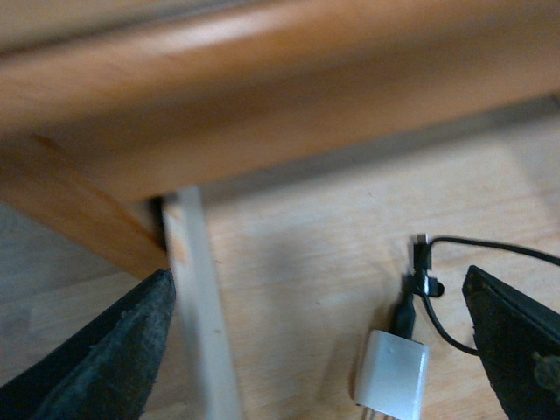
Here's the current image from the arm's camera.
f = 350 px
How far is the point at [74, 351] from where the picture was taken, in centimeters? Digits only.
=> 6.8
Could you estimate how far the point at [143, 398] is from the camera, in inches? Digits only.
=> 3.4
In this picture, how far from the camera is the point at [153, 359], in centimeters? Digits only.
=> 9.0
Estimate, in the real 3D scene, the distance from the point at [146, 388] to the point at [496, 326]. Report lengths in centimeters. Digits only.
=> 8.8
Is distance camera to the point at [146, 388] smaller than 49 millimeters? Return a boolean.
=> False
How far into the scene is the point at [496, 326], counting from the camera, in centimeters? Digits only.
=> 8.4
